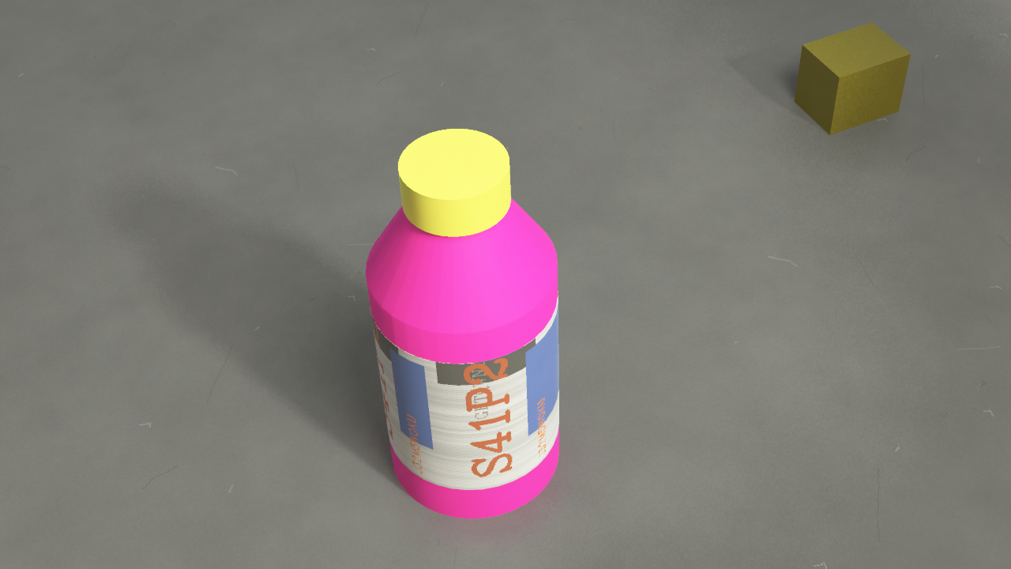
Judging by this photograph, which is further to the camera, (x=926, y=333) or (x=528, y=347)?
(x=926, y=333)

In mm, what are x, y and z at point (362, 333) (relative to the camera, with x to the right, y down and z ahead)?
(-51, 17, 492)

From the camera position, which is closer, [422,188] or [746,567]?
[422,188]

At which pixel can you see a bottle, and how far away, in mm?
[466, 331], 373 mm

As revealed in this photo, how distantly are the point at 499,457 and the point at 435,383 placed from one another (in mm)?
39

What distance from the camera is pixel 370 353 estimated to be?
0.485m

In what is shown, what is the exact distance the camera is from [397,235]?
1.239 feet

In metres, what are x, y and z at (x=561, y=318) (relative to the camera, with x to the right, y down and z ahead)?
(0.020, 0.012, 0.494)

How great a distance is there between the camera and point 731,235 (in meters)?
0.523

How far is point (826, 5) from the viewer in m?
0.632

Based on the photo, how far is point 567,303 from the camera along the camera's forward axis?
1.639 feet

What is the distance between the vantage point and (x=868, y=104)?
563 mm

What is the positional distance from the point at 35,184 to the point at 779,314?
0.994 feet

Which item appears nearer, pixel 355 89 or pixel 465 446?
pixel 465 446

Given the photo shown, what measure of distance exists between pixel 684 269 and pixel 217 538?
0.196m

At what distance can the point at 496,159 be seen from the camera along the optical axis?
0.367 meters

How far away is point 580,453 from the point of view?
0.450 m

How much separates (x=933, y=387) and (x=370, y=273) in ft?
0.667
